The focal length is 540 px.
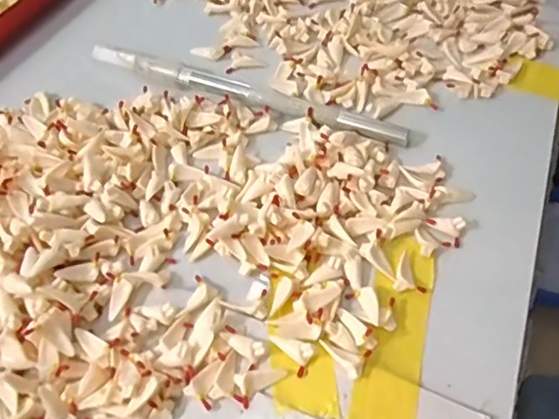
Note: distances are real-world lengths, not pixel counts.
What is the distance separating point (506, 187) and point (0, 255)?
18.8 cm

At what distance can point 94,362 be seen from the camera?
6.71 inches

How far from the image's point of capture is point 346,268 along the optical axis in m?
0.190

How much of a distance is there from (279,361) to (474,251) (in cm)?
8.2

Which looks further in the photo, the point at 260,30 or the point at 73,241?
the point at 260,30

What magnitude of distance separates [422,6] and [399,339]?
166mm

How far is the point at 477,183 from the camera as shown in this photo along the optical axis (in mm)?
212

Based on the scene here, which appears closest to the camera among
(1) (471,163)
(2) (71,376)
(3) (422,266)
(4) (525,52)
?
(2) (71,376)

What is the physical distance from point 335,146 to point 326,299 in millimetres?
62

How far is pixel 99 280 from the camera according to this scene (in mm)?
188

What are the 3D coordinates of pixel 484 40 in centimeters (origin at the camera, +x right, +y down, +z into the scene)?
(9.4, -7.8, 25.2)

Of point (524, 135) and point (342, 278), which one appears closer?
point (342, 278)

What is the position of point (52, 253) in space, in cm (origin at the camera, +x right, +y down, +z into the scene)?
(-7.9, 1.5, 18.4)

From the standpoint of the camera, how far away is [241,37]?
25.4cm

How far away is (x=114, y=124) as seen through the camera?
228mm

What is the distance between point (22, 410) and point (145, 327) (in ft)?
0.146

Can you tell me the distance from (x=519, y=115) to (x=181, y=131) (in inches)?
5.61

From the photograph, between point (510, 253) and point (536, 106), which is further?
point (536, 106)

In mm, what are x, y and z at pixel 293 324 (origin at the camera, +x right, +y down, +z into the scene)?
(5, 38, 178)

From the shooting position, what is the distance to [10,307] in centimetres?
17.6

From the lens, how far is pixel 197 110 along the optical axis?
226 mm

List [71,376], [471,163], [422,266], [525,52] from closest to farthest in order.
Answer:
[71,376] → [422,266] → [471,163] → [525,52]

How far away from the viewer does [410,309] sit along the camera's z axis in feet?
0.608
